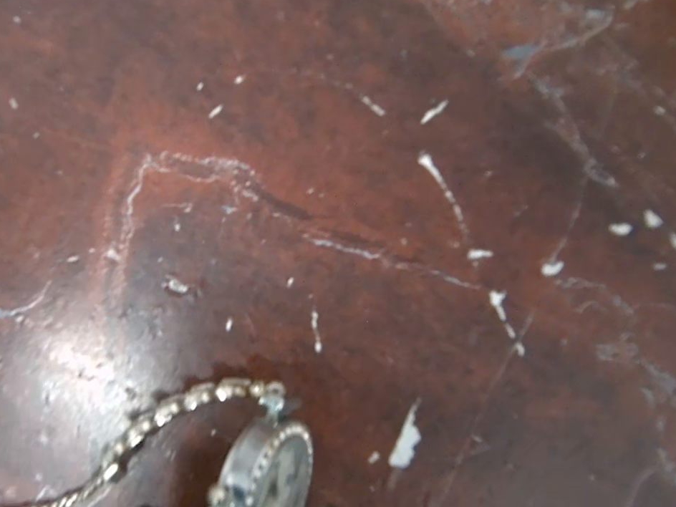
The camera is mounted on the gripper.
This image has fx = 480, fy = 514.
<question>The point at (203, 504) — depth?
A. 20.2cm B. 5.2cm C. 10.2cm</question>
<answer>C.</answer>
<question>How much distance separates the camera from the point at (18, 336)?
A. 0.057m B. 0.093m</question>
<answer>B.</answer>
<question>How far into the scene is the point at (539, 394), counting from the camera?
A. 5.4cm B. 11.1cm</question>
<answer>B.</answer>
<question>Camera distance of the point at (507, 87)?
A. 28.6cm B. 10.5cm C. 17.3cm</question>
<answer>B.</answer>
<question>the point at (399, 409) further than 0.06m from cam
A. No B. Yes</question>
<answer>B.</answer>
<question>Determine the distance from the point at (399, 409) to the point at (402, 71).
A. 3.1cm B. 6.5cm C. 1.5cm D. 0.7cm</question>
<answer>B.</answer>
